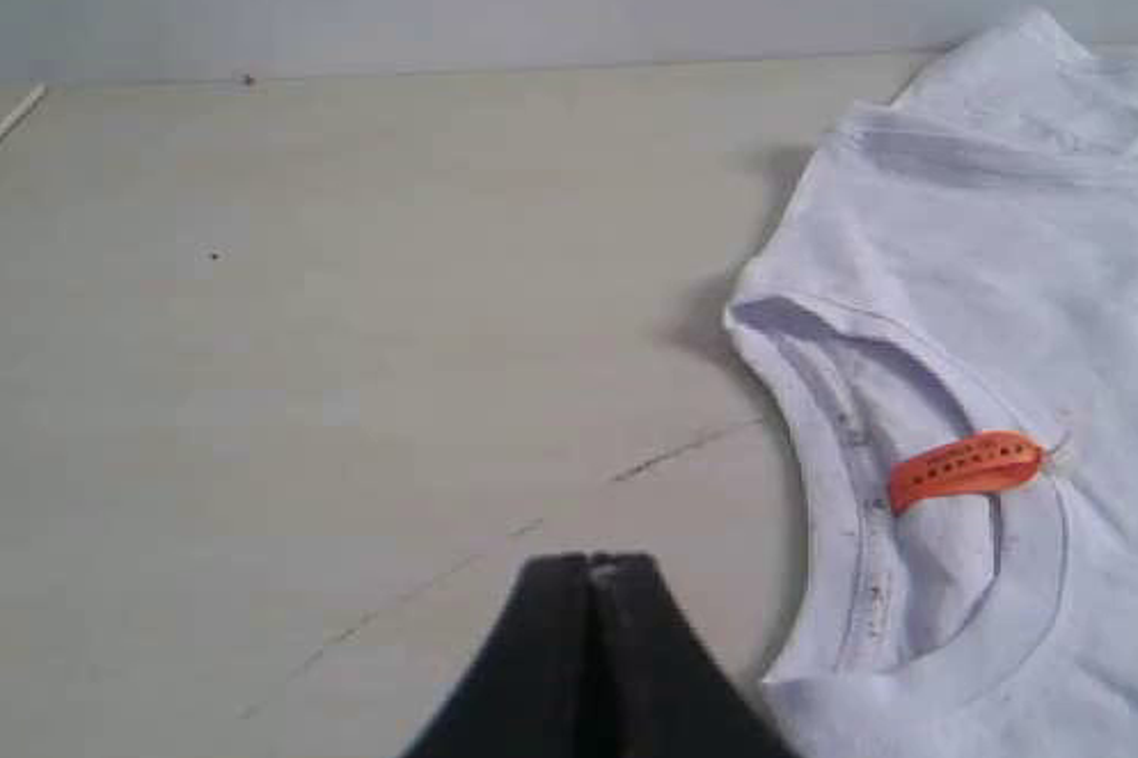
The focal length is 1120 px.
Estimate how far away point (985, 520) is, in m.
0.357
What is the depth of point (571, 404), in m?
0.415
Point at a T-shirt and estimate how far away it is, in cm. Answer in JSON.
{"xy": [1049, 676], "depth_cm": 31.0}
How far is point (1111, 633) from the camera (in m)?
0.321
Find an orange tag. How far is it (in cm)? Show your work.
Location: (994, 459)
Endpoints: (889, 483), (1043, 450)
Size in the image = sqrt((1043 - 889)^2 + (483 - 450)^2) = 157 px
Actual size ≈ 4.9 cm
Depth = focal length * actual size / size in the image = 1120 * 4.9 / 157 = 35.0 cm
